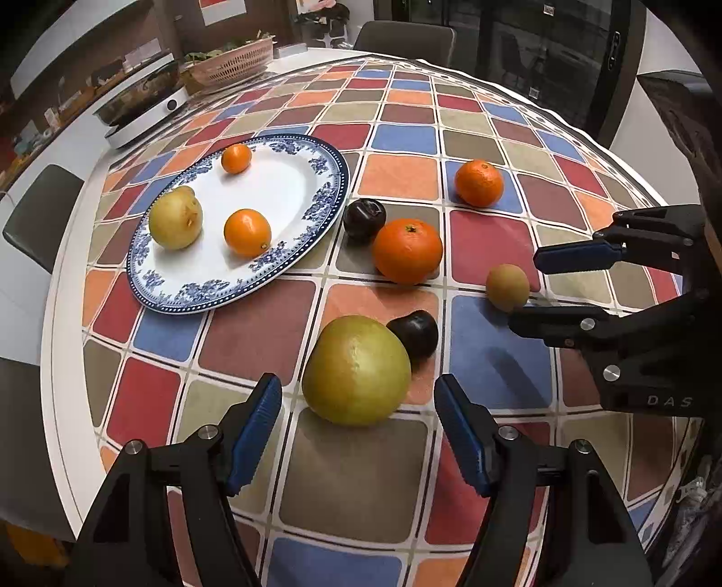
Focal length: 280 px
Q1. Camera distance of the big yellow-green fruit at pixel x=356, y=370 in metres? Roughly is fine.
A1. About 0.10 m.

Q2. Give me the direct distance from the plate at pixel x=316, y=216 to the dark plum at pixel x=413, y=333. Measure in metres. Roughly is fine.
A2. ~0.11 m

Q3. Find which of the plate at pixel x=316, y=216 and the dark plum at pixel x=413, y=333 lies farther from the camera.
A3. The plate is the farther one.

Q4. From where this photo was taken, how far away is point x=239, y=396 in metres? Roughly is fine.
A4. Estimated at 0.14 m.

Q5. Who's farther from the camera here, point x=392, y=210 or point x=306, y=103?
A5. It would be point x=306, y=103.

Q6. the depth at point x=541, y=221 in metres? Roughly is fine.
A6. Approximately 0.19 m.

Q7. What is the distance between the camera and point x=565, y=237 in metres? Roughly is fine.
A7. Roughly 0.18 m.

